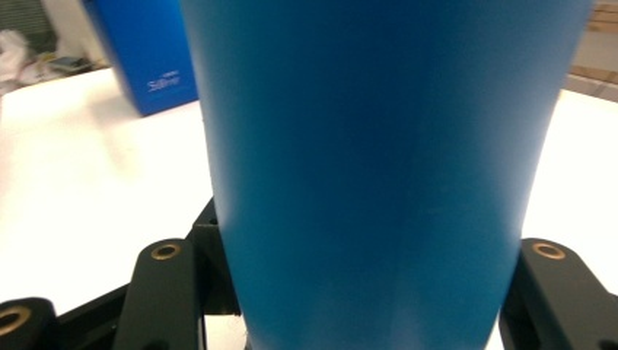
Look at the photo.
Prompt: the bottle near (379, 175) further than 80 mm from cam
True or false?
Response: False

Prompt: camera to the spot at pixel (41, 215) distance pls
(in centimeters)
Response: 23.7 cm

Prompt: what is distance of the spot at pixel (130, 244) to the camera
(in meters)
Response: 0.208 m

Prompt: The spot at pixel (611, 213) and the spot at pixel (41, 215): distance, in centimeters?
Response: 39.9 cm

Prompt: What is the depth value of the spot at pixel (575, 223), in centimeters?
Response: 19.9 cm

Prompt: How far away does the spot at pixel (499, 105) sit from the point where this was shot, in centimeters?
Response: 3.9 cm

